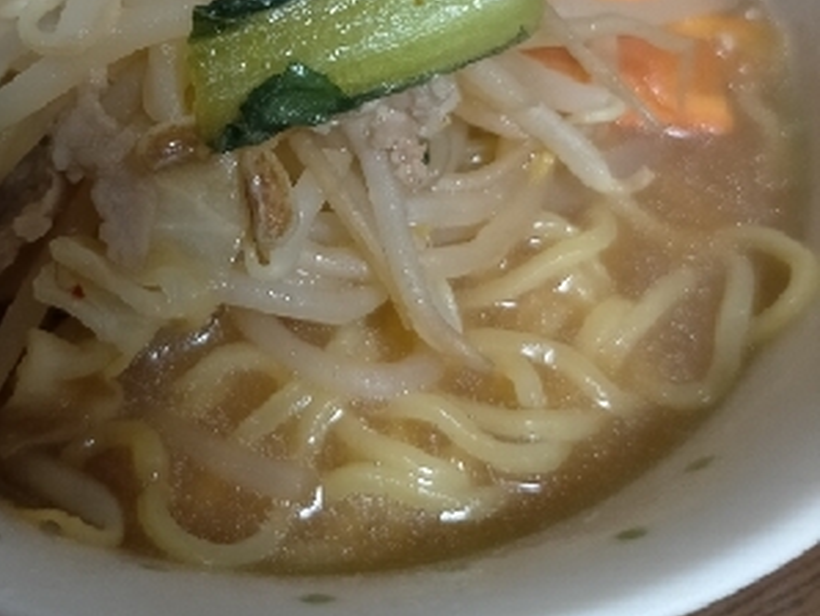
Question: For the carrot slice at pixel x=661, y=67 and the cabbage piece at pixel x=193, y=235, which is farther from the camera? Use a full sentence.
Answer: Out of the carrot slice at pixel x=661, y=67 and the cabbage piece at pixel x=193, y=235, the one further from the camera is the carrot slice.

